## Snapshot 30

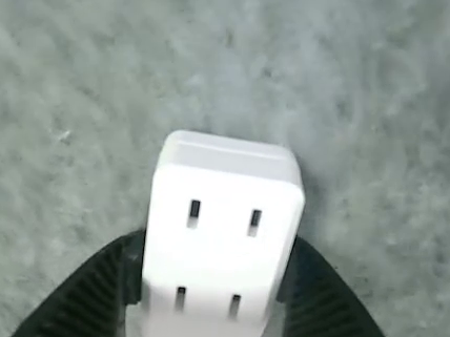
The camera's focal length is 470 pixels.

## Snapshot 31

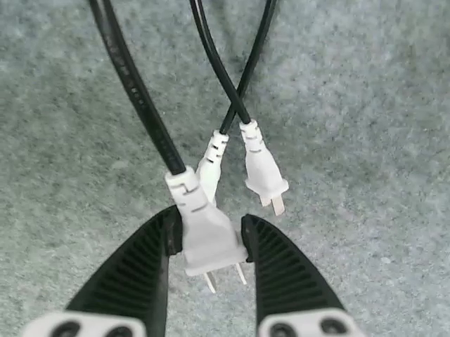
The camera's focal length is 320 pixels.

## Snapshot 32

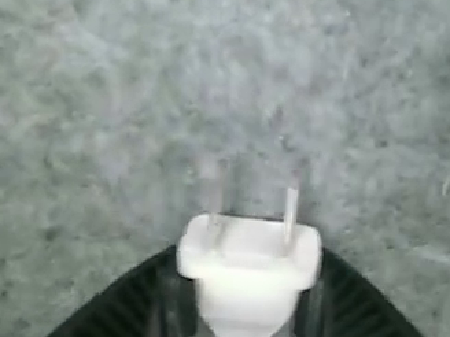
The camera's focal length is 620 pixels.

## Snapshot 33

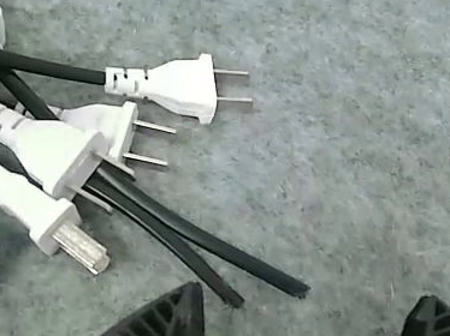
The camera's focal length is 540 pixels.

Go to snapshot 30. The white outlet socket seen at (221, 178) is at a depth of 3.8 inches.
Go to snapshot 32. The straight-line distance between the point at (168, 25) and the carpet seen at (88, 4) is 0.5 inches.
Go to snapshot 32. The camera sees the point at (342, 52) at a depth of 4.2 inches.
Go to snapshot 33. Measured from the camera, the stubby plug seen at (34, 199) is 6.3 inches away.
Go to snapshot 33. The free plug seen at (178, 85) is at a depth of 7.7 inches.
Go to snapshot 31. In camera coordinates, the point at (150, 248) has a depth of 4.1 inches.
